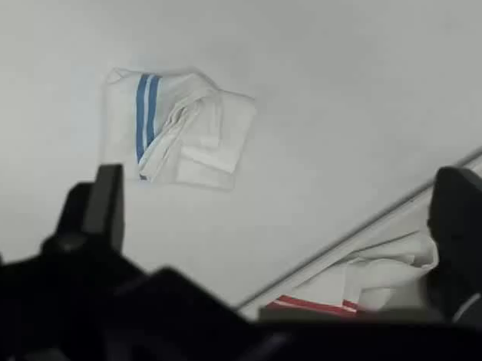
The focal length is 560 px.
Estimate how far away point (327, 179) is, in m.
0.745
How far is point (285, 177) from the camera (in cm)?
75.2
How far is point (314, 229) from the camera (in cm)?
77.9
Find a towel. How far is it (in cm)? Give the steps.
Position in the image: (177, 122)
Edges: (105, 120), (247, 134)
Size in the image = √((247 - 105)² + (134 - 120)²) = 143 px
Real size ≈ 18.2 cm
Distance = focal length × real size / size in the image = 560 × 18.2 / 143 = 71.3 cm
